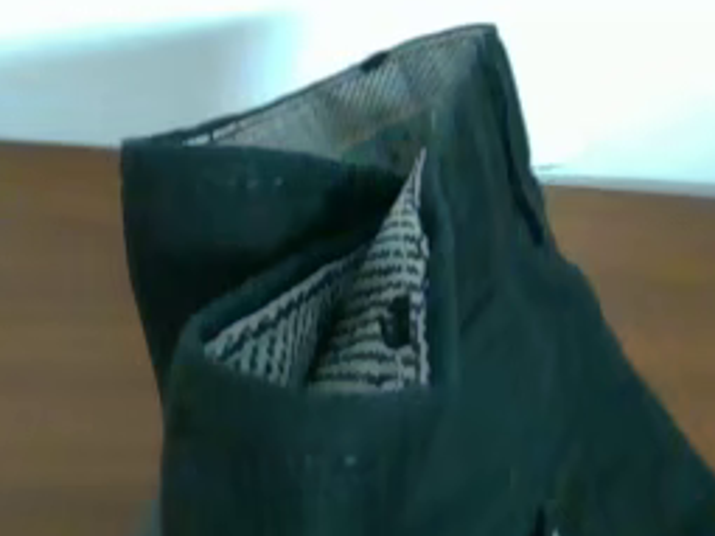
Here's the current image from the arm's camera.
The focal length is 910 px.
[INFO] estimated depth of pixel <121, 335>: 35.5 cm.
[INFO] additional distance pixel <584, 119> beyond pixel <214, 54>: 5.7 cm.
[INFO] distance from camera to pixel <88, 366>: 34.5 cm.
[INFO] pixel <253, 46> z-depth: 35.0 cm.
